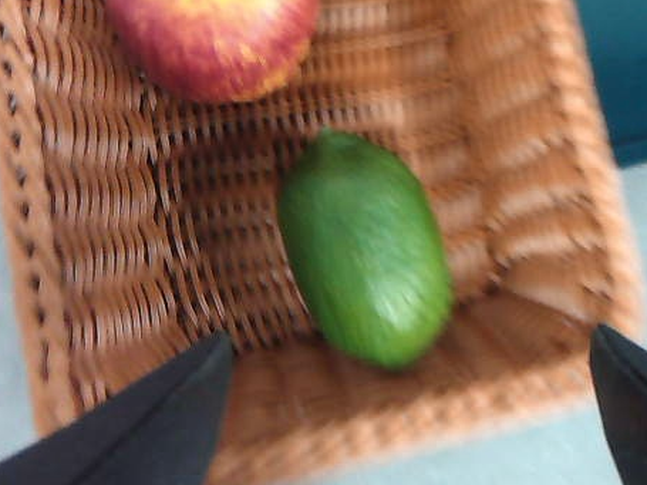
Input: Suppose the wicker basket seen at <138, 191> gets nudged to the right in the picture; would it end up more centred?
Output: yes
Input: What sign is the wicker basket seen at <138, 191>'s horizontal offset from centre if rightward counts as positive, negative or positive?
Output: negative
